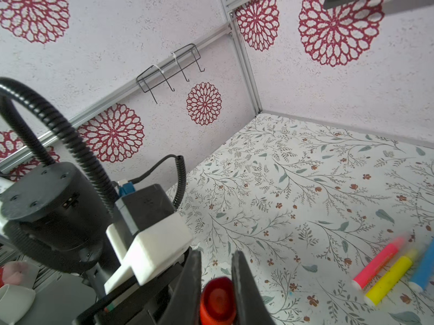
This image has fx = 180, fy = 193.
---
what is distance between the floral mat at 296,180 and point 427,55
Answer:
360 mm
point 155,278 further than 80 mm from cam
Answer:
yes
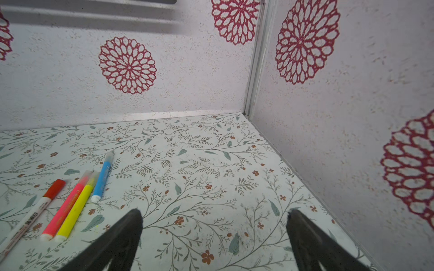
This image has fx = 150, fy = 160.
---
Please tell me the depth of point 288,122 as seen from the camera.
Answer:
490 mm
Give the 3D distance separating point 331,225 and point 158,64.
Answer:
622 mm
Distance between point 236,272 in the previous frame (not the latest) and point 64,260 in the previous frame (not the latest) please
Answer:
176 mm
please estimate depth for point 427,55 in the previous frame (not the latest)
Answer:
370 mm
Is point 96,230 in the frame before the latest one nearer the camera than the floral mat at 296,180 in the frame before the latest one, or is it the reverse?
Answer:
point 96,230 in the frame before the latest one
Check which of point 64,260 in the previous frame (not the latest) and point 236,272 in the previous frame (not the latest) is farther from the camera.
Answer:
point 64,260 in the previous frame (not the latest)
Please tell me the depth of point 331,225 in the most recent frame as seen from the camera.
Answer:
296 mm
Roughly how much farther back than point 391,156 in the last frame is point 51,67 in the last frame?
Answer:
191 mm
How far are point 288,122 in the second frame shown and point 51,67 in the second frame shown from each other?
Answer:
743 mm
